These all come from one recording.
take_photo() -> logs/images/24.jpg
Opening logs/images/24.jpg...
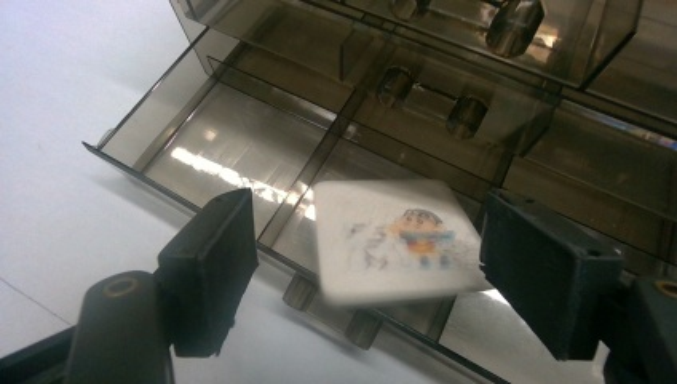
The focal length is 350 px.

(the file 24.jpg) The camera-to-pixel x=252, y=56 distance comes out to 17.7 centimeters.
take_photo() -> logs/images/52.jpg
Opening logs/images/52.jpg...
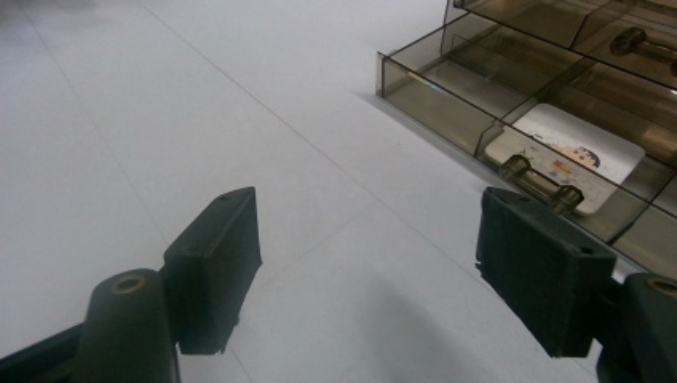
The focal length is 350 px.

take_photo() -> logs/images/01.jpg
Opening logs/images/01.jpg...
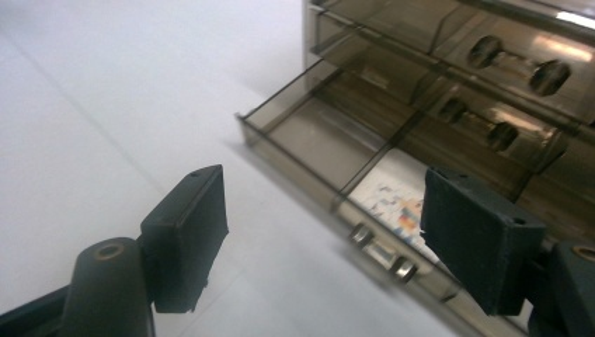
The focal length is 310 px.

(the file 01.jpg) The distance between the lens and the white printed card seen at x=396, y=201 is 17.8 centimeters.
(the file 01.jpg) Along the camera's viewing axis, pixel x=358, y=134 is 21.1 centimeters out.
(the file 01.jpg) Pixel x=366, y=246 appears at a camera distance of 15.4 centimeters.
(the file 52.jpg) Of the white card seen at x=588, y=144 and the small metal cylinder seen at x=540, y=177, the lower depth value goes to the small metal cylinder.
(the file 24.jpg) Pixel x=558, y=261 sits 6.9 centimeters from the camera.
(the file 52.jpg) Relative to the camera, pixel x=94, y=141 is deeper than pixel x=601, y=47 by 4.6 centimeters.
